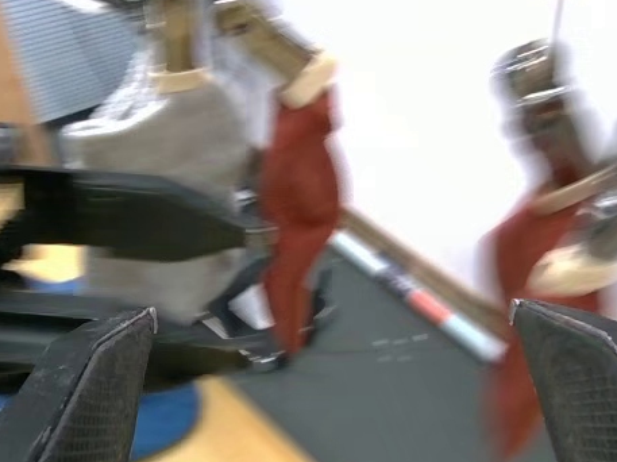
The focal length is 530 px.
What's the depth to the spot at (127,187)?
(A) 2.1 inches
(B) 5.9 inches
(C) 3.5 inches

(B)

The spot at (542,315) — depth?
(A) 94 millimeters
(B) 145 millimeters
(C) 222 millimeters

(A)

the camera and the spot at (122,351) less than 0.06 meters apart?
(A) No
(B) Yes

(A)

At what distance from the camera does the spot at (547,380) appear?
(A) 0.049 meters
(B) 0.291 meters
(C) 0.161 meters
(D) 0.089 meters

(D)

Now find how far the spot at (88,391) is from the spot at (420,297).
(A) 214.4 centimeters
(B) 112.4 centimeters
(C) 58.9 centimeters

(B)

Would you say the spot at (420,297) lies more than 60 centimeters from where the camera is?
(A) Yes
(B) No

(A)

